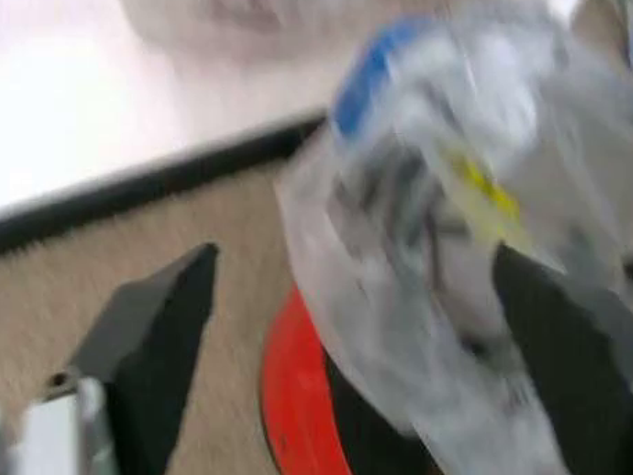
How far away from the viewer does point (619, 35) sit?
89.4 centimetres

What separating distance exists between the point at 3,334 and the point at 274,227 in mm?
308

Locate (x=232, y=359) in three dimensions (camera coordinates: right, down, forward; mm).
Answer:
(-94, 103, 500)

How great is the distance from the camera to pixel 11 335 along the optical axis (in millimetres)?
463

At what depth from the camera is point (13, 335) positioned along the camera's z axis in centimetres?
46.3

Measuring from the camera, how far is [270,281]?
1.797 feet

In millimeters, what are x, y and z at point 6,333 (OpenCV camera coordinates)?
(-324, 75, 463)

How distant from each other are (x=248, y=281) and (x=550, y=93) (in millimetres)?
386

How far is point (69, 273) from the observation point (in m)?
0.500

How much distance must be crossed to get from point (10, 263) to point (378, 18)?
438mm

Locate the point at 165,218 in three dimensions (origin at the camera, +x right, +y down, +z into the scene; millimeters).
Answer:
(-183, -17, 548)

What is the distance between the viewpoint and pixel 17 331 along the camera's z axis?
18.33 inches

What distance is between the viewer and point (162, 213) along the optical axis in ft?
1.801

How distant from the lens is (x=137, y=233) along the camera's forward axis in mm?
534

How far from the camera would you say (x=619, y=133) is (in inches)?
9.59
